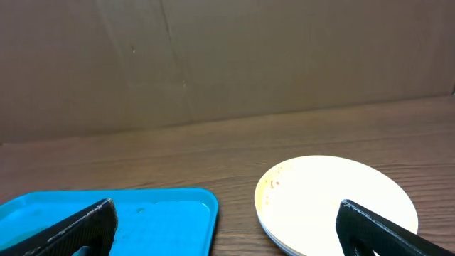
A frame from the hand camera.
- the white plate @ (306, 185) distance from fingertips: 0.282 meters
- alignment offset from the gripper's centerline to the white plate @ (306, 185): 0.119 meters to the right, 0.151 meters down
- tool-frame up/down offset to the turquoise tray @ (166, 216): 0.197 meters down
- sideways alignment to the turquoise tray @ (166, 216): 0.090 meters to the left
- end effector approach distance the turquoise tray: 0.188 meters
